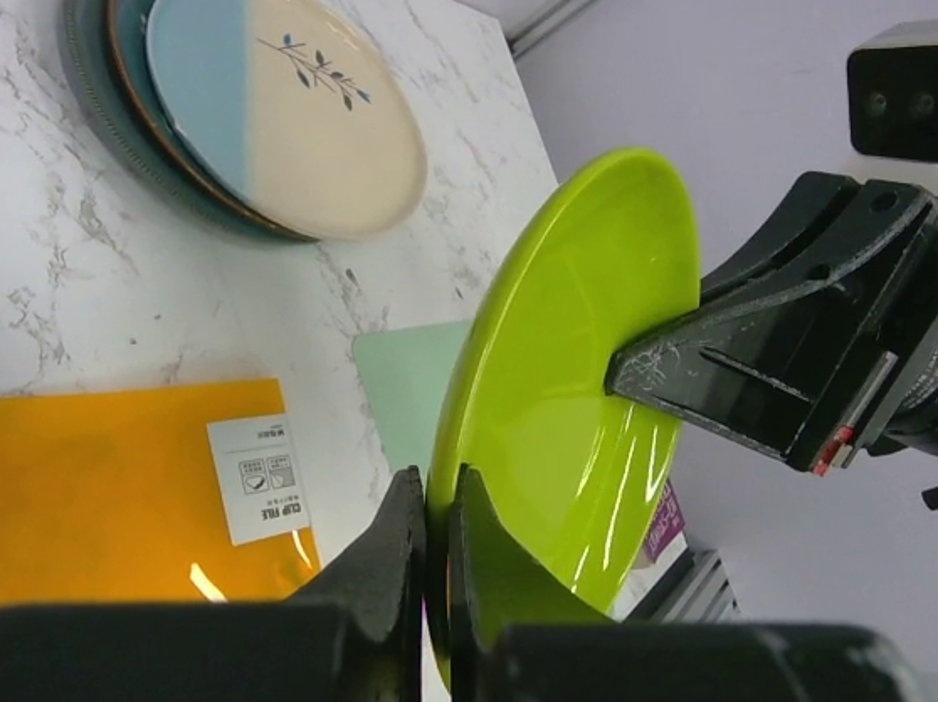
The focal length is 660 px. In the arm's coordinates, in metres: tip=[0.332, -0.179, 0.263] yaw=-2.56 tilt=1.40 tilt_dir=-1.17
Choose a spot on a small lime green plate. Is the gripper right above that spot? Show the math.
Small lime green plate: at (574, 457)
Where the gripper would land: (73, 601)
Gap right in the picture ≈ 0.074 m
Gap up in the picture ≈ 0.029 m
Picture right, in the arm's axes = (cos(yaw), sin(yaw)) = (cos(-2.56), sin(-2.56)) = (-0.836, -0.549)
Picture up, in the arm's axes = (-sin(yaw), cos(yaw)) = (0.549, -0.836)
Move = gap right × picture right + gap up × picture up = 0.074 × (-0.836, -0.549) + 0.029 × (0.549, -0.836) = (-0.046, -0.065) m
New position = tip + move = (0.332, -0.179) + (-0.046, -0.065) = (0.286, -0.244) m
Length of the move = √((-0.046)² + (-0.065)²) = 0.080 m
Lined up (within 0.02 m)? 0.080 ≥ 0.02, so no
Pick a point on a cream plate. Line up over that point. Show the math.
Cream plate: at (286, 103)
Where the gripper would land: (73, 601)
Gap right in the picture ≈ 0.048 m
Gap up in the picture ≈ 0.329 m
Picture right, in the arm's axes = (cos(yaw), sin(yaw)) = (cos(-2.56), sin(-2.56)) = (-0.836, -0.549)
Picture up, in the arm's axes = (-sin(yaw), cos(yaw)) = (0.549, -0.836)
Move = gap right × picture right + gap up × picture up = 0.048 × (-0.836, -0.549) + 0.329 × (0.549, -0.836) = (0.140, -0.301) m
New position = tip + move = (0.332, -0.179) + (0.140, -0.301) = (0.472, -0.480) m
Length of the move = √(0.140² + (-0.301)²) = 0.332 m
Already lined up (within 0.02 m)? 0.332 ≥ 0.02, so no
